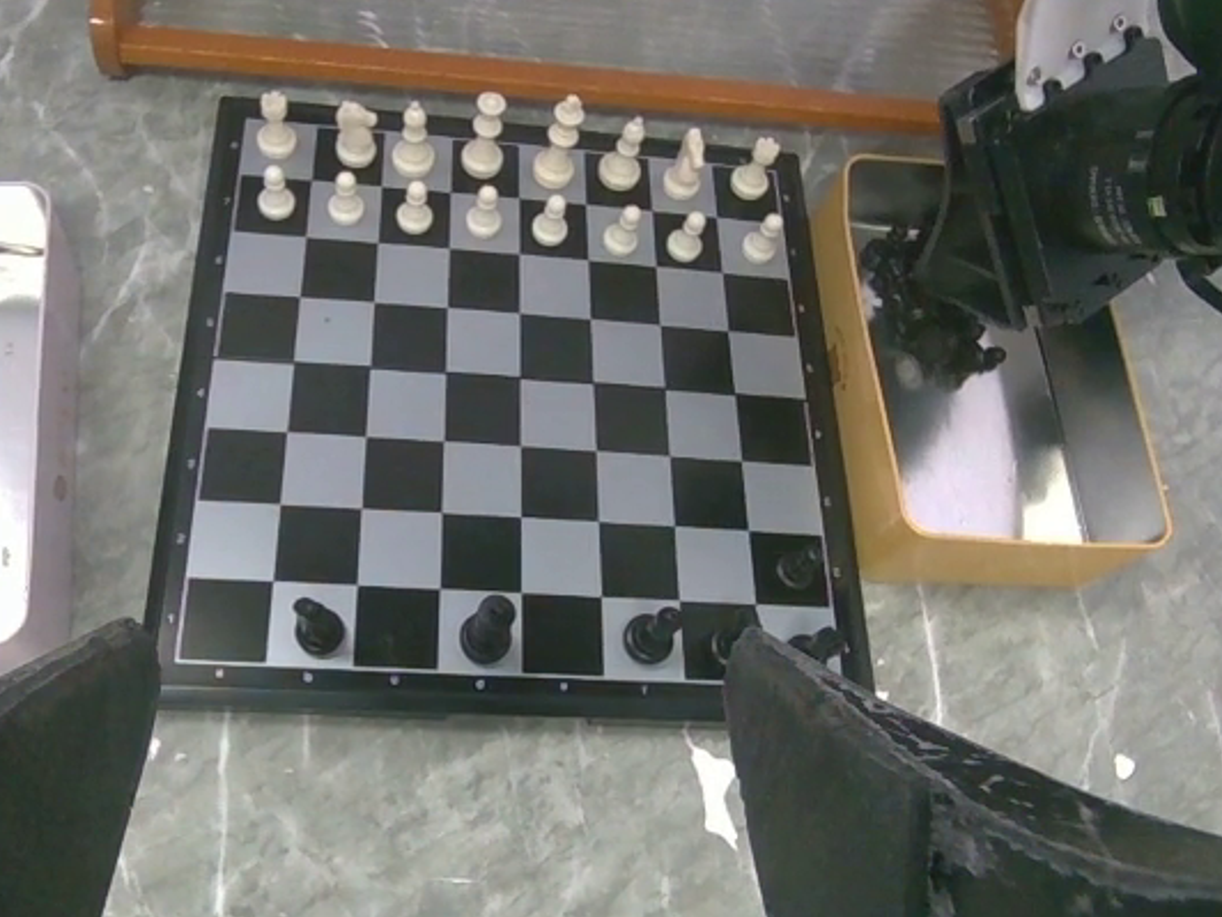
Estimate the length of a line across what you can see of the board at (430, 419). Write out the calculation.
Actual size ~ 27.8 cm
Endpoints: (177, 397), (836, 455)
Size in the image = sqrt((836 - 177)**2 + (455 - 397)**2) = 662 px
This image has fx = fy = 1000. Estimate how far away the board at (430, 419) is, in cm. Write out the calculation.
Depth = focal length * actual size / size in the image = 1000 * 27.8 / 662 = 42.0 cm
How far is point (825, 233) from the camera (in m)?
0.453
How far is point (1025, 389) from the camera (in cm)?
46.9
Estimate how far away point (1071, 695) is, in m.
0.415
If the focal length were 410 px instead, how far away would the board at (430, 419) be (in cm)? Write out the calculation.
Depth = focal length * actual size / size in the image = 410 * 27.8 / 662 = 17.2 cm
